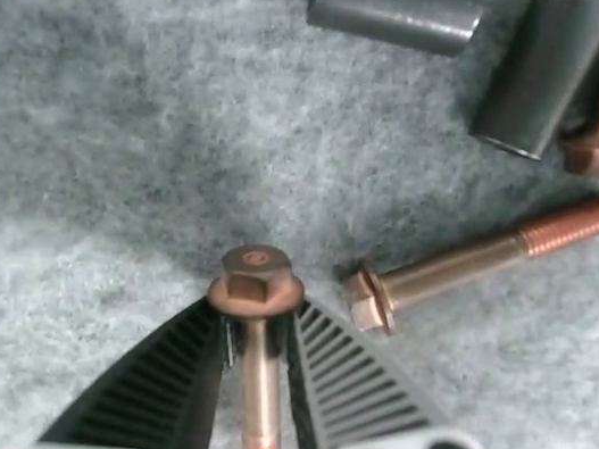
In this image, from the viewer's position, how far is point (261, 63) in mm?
121

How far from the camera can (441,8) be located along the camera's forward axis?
10.6 centimetres

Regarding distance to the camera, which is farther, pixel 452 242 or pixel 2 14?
pixel 452 242

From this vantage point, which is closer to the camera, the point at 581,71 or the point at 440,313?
the point at 581,71

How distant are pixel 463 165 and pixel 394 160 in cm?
1.7

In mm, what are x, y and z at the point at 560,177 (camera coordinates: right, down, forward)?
(66, -12, 134)

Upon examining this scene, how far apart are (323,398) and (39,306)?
88 mm

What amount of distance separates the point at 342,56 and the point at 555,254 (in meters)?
0.077

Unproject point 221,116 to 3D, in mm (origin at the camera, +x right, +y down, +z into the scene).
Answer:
(-19, -26, 124)

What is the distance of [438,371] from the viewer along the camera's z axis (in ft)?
0.485

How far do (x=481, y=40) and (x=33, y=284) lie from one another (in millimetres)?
128

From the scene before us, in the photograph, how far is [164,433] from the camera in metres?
0.084

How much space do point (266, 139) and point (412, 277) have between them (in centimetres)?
5.0

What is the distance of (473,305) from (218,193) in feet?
0.246

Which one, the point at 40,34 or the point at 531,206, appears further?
the point at 531,206

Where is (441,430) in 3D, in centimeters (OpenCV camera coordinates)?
(2.1, 3.1, 7.9)

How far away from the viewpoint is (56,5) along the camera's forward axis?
11.4cm

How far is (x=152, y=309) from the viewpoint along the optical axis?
13.7cm

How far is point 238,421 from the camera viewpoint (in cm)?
14.9

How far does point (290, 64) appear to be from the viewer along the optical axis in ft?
0.398

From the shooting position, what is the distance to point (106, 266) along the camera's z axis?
13.3 centimetres
